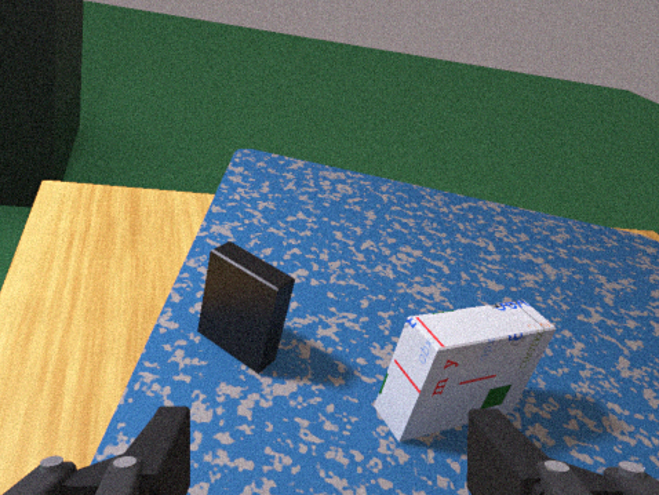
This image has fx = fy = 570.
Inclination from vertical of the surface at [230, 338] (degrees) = 0 degrees
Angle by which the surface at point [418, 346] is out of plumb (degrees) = 0 degrees
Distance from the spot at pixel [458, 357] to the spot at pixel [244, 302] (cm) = 9.6 cm
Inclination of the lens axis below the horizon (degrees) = 30 degrees
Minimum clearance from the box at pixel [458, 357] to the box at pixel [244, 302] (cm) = 5.2 cm
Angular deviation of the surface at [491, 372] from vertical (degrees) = 0 degrees
